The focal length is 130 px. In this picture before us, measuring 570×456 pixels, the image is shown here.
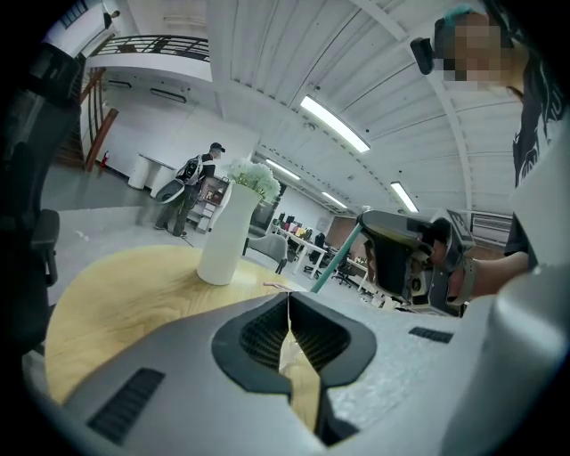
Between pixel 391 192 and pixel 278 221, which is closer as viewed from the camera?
pixel 391 192

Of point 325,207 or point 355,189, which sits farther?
point 325,207

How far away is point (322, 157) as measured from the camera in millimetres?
3228

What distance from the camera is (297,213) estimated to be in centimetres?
479.1

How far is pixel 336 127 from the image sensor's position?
1.629m

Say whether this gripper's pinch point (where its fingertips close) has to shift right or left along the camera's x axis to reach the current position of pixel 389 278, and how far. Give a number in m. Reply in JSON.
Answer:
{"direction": "right", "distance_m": 0.146}

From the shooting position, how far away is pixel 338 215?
5.167 metres

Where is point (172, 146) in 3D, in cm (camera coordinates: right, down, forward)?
(-280.1, -198.3, 242.5)

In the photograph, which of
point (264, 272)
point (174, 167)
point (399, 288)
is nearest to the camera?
point (399, 288)

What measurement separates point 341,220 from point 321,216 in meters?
0.778

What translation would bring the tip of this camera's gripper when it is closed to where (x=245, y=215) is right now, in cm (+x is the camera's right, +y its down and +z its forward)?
(-10.2, -8.1, 19.1)

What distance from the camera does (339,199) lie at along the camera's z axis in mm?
4896

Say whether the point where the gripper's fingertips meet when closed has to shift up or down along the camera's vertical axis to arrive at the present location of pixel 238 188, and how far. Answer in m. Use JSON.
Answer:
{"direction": "up", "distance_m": 0.141}

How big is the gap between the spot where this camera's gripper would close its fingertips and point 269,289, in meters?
0.316

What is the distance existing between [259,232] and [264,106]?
3.735 meters

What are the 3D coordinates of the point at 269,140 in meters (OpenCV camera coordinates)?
(-0.485, -2.485, 3.451)

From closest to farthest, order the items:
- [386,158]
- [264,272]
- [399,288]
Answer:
[399,288], [264,272], [386,158]

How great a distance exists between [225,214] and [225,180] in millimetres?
3255

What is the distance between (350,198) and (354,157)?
2.393m

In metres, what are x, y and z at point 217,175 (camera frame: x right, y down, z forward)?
(-1.667, -1.266, 2.952)

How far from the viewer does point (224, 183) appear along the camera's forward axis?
302.9 centimetres

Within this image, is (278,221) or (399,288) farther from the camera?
(278,221)

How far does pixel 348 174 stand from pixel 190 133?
4.308 m

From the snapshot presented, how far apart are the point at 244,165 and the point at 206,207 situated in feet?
9.506

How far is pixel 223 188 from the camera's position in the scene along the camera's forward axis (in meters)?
3.025

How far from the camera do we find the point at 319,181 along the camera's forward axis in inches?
183.72

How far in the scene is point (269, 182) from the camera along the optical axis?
0.298 metres
